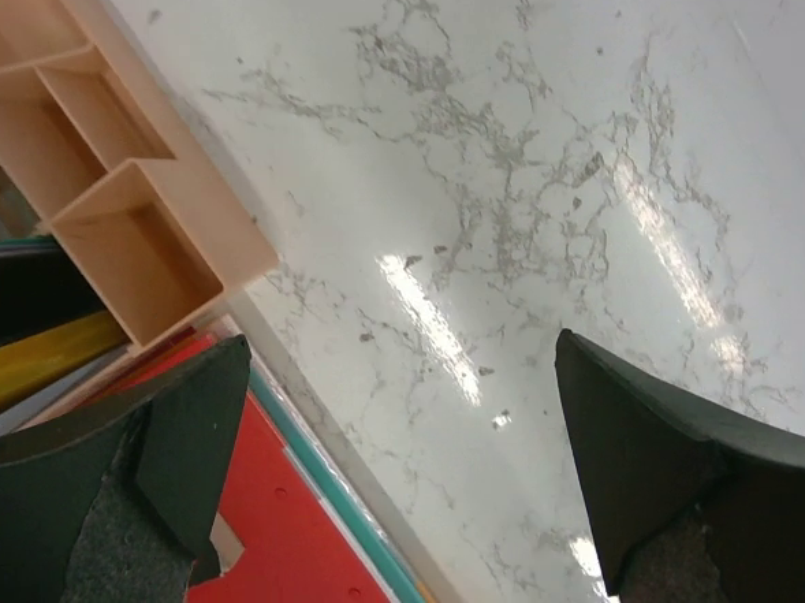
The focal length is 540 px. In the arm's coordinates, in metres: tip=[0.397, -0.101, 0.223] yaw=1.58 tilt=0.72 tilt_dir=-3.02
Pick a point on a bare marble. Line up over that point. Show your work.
Bare marble: at (496, 148)
Going straight down, the gripper lands at: (435, 253)
Offset right in the image ≈ 0.039 m
Offset up in the image ≈ 0.067 m
Image right, in the arm's axes = (cos(yaw), sin(yaw)) = (cos(1.58), sin(1.58)) = (-0.009, 1.000)
Image up, in the arm's axes = (-sin(yaw), cos(yaw)) = (-1.000, -0.009)
Move = offset right · image right + offset up · image up = 0.039 · (-0.009, 1.000) + 0.067 · (-1.000, -0.009) = (-0.067, 0.038) m
New position = tip + move = (0.397, -0.101) + (-0.067, 0.038) = (0.330, -0.063) m
Distance to move = √((-0.067)² + 0.038²) = 0.077 m
Lined up before the move (within 0.02 m)? 0.077 ≥ 0.02, so no
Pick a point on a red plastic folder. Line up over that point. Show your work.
Red plastic folder: at (295, 561)
Going straight down, the gripper lands at: (435, 253)
Offset right in the image ≈ -0.093 m
Offset up in the image ≈ -0.209 m
Image right, in the arm's axes = (cos(yaw), sin(yaw)) = (cos(1.58), sin(1.58)) = (-0.009, 1.000)
Image up, in the arm's axes = (-sin(yaw), cos(yaw)) = (-1.000, -0.009)
Move = offset right · image right + offset up · image up = -0.093 · (-0.009, 1.000) + (-0.209) · (-1.000, -0.009) = (0.210, -0.091) m
New position = tip + move = (0.397, -0.101) + (0.210, -0.091) = (0.607, -0.192) m
Distance to move = √(0.210² + (-0.091)²) = 0.229 m
Lined up before the move (within 0.02 m)? 0.229 ≥ 0.02, so no
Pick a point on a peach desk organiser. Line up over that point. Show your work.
Peach desk organiser: at (71, 114)
Going straight down, the gripper lands at: (435, 253)
Offset right in the image ≈ -0.198 m
Offset up in the image ≈ 0.085 m
Image right, in the arm's axes = (cos(yaw), sin(yaw)) = (cos(1.58), sin(1.58)) = (-0.009, 1.000)
Image up, in the arm's axes = (-sin(yaw), cos(yaw)) = (-1.000, -0.009)
Move = offset right · image right + offset up · image up = -0.198 · (-0.009, 1.000) + 0.085 · (-1.000, -0.009) = (-0.083, -0.199) m
New position = tip + move = (0.397, -0.101) + (-0.083, -0.199) = (0.314, -0.300) m
Distance to move = √((-0.083)² + (-0.199)²) = 0.216 m
Lined up before the move (within 0.02 m)? 0.216 ≥ 0.02, so no
